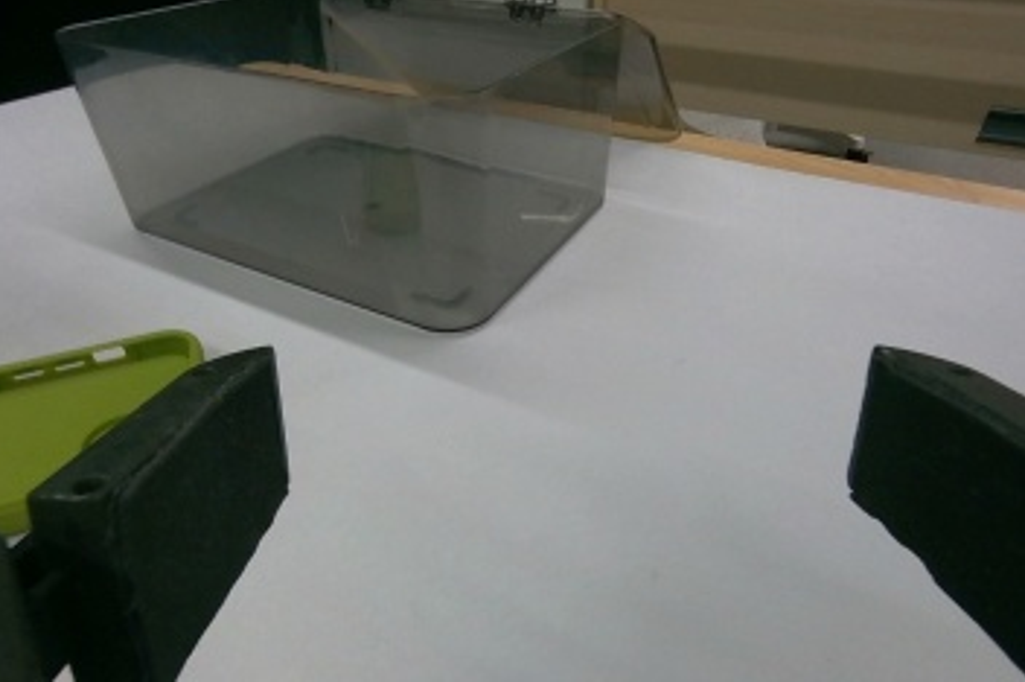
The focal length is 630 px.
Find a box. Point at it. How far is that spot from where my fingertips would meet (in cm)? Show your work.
Where the fingertips would meet: at (561, 379), depth ≈ 11.2 cm
Box: at (356, 135), depth ≈ 22.8 cm
Forward = object depth − fingertip depth = 22.8 − 11.2 = 11.6 cm
Right of the fingertips ≈ -6.5 cm
Down from the fingertips ≈ -8.0 cm
Straight-line distance = √(forward² + right² + down²) = √(11.6² + (-6.5)² + (-8.0)²) = 15.5 cm
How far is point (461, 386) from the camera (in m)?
0.24
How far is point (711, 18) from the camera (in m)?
1.30
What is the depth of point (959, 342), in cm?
26.1
